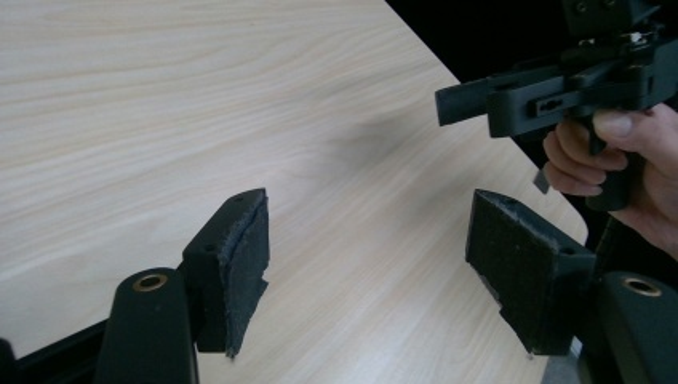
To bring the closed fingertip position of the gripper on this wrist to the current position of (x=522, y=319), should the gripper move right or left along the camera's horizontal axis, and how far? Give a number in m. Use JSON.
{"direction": "right", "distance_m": 0.030}

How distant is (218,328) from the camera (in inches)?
2.76

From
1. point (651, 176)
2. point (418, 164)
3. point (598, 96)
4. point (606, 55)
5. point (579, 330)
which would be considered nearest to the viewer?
point (579, 330)

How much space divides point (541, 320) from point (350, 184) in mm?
217

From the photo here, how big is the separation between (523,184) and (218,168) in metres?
0.354

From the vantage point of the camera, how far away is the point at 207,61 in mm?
273

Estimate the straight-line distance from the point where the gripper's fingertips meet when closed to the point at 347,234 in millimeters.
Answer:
143

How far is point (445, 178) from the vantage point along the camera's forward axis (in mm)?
347

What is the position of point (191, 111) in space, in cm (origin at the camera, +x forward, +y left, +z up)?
(24.3, 10.4, 5.7)

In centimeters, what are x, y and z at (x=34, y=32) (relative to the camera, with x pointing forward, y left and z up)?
(21.7, 19.2, 10.0)

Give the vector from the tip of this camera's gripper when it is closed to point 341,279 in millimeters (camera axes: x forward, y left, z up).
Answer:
(119, 8, -51)

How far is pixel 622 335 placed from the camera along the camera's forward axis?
0.053 meters

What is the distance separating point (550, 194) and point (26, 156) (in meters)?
0.500

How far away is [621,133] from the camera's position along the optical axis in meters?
0.192

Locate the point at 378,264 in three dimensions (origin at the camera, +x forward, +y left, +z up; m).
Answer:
(0.253, -0.028, -0.053)

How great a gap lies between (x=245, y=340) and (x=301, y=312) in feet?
0.118

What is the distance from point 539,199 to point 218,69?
0.381 m

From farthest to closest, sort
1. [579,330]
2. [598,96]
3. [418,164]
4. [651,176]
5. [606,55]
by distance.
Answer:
[418,164], [651,176], [606,55], [598,96], [579,330]

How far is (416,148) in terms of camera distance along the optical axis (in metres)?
0.349

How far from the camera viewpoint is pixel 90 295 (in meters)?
0.164

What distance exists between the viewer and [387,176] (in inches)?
12.06

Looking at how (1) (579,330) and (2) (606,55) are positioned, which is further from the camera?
(2) (606,55)

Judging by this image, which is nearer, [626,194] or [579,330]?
[579,330]

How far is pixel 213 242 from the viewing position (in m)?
0.071

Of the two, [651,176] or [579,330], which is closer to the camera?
[579,330]

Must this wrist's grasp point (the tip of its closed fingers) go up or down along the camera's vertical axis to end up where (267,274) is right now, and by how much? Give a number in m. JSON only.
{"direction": "down", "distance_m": 0.042}

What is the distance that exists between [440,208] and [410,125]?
97mm
